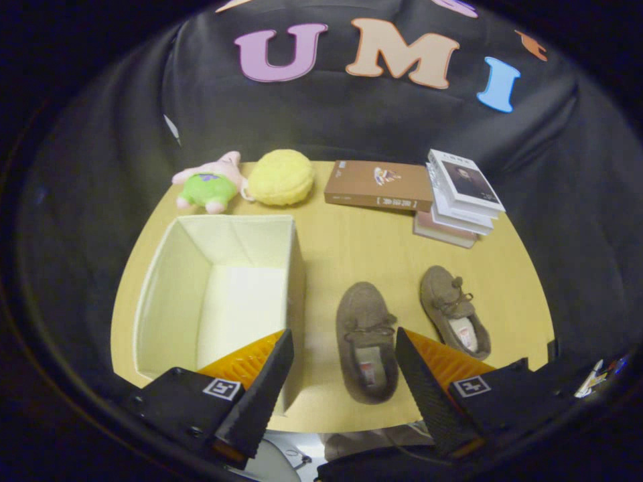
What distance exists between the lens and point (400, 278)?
1.350 ft

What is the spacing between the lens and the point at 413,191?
0.49 metres

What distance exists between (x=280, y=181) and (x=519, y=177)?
1.07 metres

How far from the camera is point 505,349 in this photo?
0.924 ft

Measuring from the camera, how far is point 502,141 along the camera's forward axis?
22.80 inches

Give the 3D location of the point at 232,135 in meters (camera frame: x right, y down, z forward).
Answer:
(-0.377, -0.489, 0.745)

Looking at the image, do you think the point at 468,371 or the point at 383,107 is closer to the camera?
the point at 468,371

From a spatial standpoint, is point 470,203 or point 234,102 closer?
point 470,203

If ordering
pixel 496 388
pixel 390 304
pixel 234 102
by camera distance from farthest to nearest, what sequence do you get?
pixel 234 102
pixel 390 304
pixel 496 388

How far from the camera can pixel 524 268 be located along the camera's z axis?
407 mm

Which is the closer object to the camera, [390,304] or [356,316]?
[356,316]

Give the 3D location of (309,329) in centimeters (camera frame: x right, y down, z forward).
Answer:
(-2.4, 17.4, 35.0)

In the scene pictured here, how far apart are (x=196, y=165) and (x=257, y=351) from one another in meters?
1.06

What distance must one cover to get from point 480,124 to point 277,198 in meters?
0.81

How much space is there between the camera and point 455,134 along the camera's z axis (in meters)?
0.63

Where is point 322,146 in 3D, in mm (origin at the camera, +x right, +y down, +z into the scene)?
(-6, -420, 785)

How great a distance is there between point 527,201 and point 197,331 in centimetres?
134.6

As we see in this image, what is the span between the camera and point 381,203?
0.51 metres

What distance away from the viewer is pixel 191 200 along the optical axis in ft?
1.62

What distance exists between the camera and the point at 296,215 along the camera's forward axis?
1.718ft

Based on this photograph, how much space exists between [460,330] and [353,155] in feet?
2.54

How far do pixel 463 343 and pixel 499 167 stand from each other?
2.998ft

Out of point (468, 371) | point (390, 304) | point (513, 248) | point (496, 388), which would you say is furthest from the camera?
point (513, 248)
